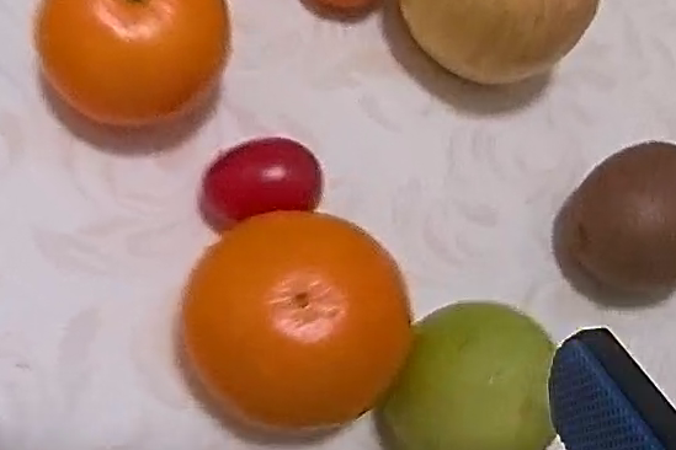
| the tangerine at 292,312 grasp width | 6 cm. |
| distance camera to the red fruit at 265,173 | 21 cm. |
